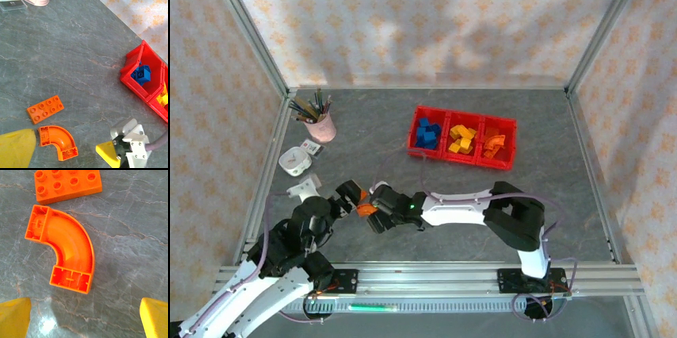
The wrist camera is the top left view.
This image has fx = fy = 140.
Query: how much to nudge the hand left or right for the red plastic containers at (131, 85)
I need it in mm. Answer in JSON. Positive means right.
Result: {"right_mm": 90}
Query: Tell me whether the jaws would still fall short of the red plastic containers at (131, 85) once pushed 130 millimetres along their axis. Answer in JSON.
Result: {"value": true}
